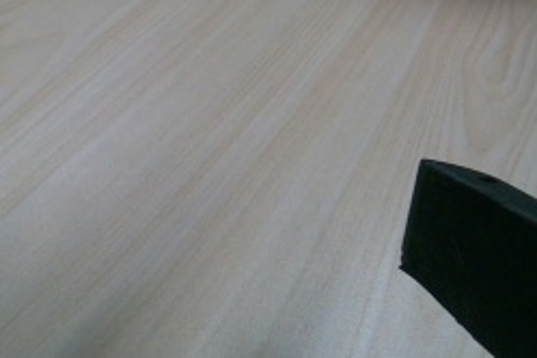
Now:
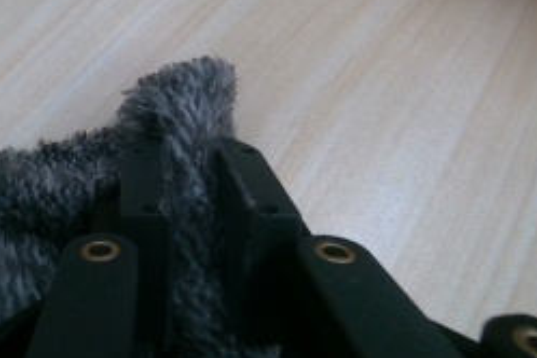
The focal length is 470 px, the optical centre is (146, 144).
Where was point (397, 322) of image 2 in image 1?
on the gripper
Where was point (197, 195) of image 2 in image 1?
moved
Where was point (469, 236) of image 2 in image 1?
out of view
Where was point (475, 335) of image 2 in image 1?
out of view
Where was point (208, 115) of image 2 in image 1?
moved
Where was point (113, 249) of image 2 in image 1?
on the gripper
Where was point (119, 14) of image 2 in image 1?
out of view
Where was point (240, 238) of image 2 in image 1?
on the gripper
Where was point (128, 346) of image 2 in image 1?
on the gripper
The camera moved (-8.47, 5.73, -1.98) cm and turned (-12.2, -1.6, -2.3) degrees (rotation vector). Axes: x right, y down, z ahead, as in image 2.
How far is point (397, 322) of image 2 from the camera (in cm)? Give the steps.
Same point in image 1: it moves with the camera, so can't triangulate
Depth by eye ≈ 5.5 cm
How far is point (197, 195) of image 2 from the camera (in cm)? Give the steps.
Same point in image 1: it moved, so can't triangulate
Depth by eye ≈ 8.9 cm
